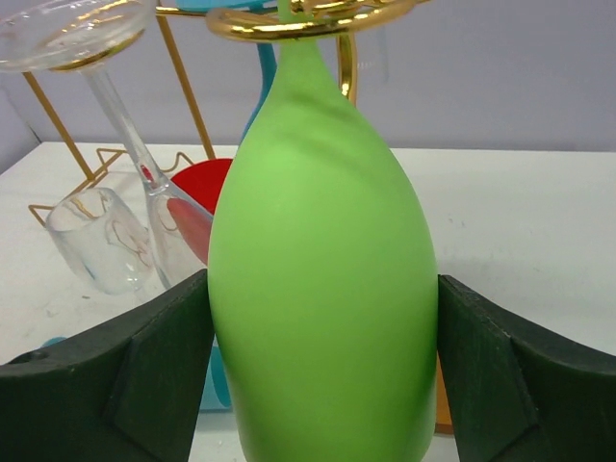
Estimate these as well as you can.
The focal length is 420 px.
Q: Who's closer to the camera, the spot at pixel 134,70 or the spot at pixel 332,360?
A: The spot at pixel 332,360
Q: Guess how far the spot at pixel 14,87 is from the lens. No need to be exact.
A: 0.82 m
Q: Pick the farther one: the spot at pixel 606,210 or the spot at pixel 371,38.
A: The spot at pixel 371,38
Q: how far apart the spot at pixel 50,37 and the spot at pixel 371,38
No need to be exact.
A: 0.49 m
